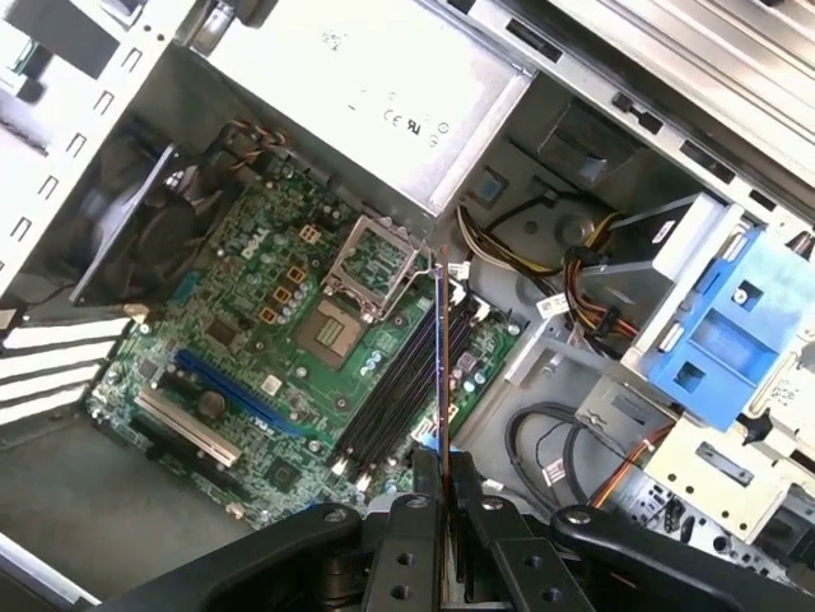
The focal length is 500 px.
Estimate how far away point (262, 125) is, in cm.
30.8
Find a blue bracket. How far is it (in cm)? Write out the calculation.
Position in the image: (751, 300)
Endpoints: (681, 403), (788, 249)
Size in the image = sqrt((788 - 681)**2 + (403 - 249)**2) = 188 px
Real size ~ 8.0 cm
Distance = focal length * real size / size in the image = 500 * 8.0 / 188 = 21.3 cm
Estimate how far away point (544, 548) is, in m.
0.095
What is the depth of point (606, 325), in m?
0.345
